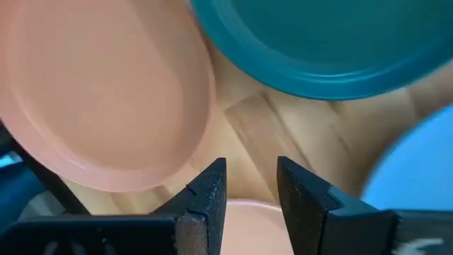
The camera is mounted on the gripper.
Operator: If the gripper moves 18 cm in the direction it points, is it still short of the tan plate at (106, 92), or not? True or false?
Robot: false
Operator: Could you work out how far sideways the hand must move to line up with the dark teal plate at (325, 42) (cm)? Leave out the unit. Count right as positive.
Robot: 5.5
Operator: Would you say the tan plate at (106, 92) is left or right of the gripper?
Robot: left
Operator: Going 4.1 cm along the direction the fingers point: short of the dark teal plate at (325, 42) still? True or false?
Robot: true
Operator: Vertical misalignment, gripper frame, to the tan plate at (106, 92): how much and which way (cm)? Leave out the unit. Use signs: + is down.
Robot: -1.4
